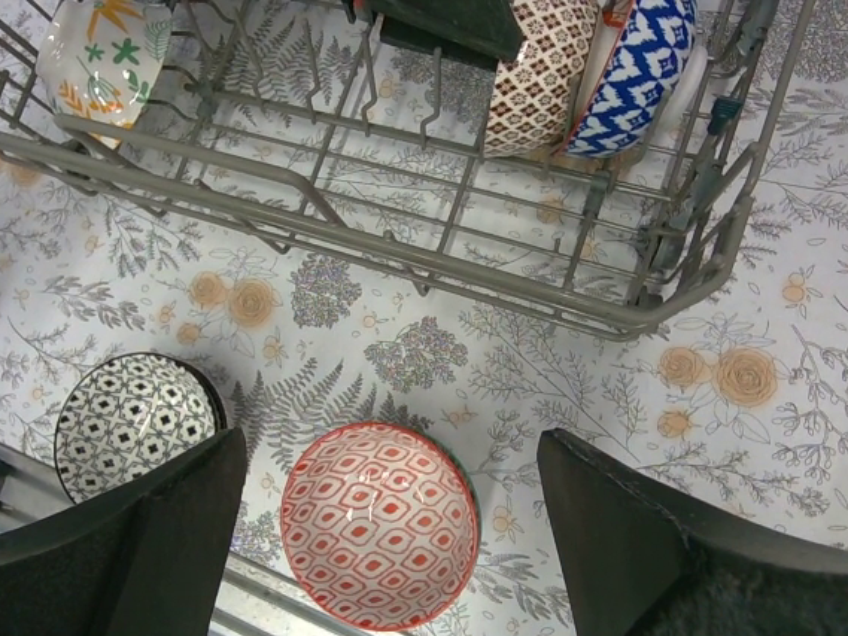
Going 37 centimeters along the direction the fingers point: short of the blue zigzag bowl seen at x=655, y=43 still?
1: Yes 2: No
2
Right or left: which way to slide the gripper toward the blue zigzag bowl seen at x=655, y=43?
1: left 2: right
2
